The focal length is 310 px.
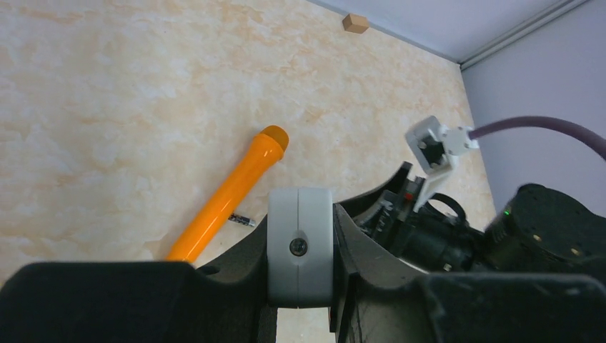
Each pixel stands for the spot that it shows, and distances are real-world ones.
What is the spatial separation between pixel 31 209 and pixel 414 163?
614 millimetres

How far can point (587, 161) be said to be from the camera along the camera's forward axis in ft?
2.252

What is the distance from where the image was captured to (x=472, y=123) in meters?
0.842

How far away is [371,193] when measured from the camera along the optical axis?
0.345 m

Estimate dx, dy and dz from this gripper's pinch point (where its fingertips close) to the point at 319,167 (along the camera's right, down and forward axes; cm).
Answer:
(1.9, -2.6, 36.6)

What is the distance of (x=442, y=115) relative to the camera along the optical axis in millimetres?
768

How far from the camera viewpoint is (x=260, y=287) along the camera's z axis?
0.205ft

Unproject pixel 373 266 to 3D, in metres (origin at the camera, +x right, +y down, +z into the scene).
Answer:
(0.018, 0.026, 0.085)

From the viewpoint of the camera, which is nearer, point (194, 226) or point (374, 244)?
point (374, 244)

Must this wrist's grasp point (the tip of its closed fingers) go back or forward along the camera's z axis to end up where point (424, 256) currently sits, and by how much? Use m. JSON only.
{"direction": "forward", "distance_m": 0.125}

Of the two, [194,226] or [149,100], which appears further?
[149,100]

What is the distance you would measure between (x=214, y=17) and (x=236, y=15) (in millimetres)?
43

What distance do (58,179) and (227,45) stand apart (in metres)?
0.294

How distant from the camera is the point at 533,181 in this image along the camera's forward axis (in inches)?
30.40

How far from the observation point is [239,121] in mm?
457

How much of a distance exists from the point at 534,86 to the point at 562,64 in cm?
6.8

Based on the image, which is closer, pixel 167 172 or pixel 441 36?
pixel 167 172

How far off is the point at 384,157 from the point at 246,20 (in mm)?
352

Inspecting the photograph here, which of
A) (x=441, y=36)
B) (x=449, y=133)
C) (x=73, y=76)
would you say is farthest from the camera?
(x=441, y=36)

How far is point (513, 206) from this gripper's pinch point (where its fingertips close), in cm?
16.1

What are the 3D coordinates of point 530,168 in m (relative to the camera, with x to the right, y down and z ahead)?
(0.567, -0.007, 0.779)

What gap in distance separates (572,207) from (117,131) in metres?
0.446

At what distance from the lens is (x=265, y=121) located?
0.481 meters

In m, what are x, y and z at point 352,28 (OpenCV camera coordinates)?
(0.094, -0.302, 0.648)

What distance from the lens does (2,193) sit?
11.67 inches

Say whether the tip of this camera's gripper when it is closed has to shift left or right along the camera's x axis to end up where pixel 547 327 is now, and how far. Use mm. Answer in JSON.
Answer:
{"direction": "right", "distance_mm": 24}

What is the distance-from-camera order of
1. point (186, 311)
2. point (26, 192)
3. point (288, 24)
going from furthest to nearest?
1. point (288, 24)
2. point (26, 192)
3. point (186, 311)
